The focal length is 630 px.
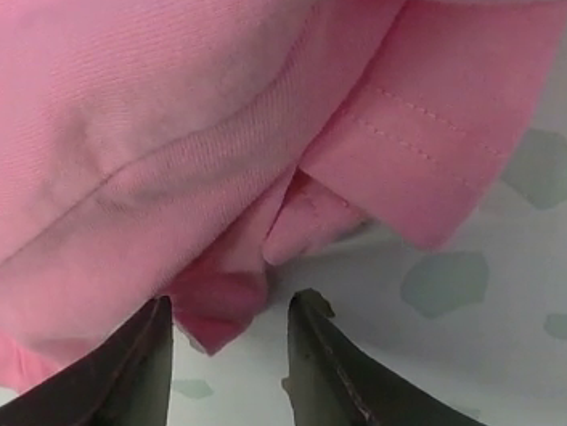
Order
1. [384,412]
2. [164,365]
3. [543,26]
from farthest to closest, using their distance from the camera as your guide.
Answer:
[164,365] > [543,26] > [384,412]

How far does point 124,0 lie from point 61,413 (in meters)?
0.058

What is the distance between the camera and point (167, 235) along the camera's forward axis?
134 millimetres

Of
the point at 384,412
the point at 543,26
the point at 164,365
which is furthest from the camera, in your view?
the point at 164,365

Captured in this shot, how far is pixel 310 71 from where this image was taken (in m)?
0.100

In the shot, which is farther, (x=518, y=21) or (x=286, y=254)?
(x=286, y=254)

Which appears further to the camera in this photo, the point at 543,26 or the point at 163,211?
the point at 163,211

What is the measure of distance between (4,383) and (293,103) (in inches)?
5.55

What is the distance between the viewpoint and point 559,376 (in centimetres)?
13.7

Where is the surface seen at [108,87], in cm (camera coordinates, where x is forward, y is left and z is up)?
(9.5, 2.7, 1.9)

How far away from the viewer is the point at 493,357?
0.461 ft

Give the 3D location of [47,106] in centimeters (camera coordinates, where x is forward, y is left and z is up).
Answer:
(10.6, 4.0, 1.8)

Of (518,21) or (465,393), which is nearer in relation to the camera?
(518,21)

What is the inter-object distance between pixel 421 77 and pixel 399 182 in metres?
0.019

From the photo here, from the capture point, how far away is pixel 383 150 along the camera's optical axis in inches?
4.64

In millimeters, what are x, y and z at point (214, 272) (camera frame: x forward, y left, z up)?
(148, 16, -14)

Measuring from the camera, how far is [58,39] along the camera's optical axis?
101mm

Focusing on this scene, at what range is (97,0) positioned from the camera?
3.77 inches

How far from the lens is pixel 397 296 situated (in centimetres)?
14.3

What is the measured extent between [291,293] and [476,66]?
0.223ft

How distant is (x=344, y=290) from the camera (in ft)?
0.482

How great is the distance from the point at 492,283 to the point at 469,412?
0.108 feet

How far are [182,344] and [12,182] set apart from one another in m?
0.067
